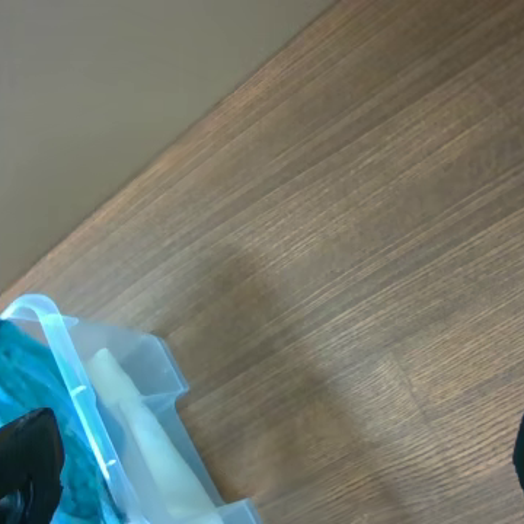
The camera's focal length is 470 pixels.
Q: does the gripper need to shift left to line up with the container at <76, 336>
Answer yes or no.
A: yes
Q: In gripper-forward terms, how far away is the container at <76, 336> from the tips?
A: In the gripper's forward direction, the gap from the tips to the container at <76, 336> measures 189 millimeters.
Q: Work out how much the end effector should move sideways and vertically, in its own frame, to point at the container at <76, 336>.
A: To center the container at <76, 336> on the tool axis, the gripper moves 149 millimeters to the left and 104 millimeters down.
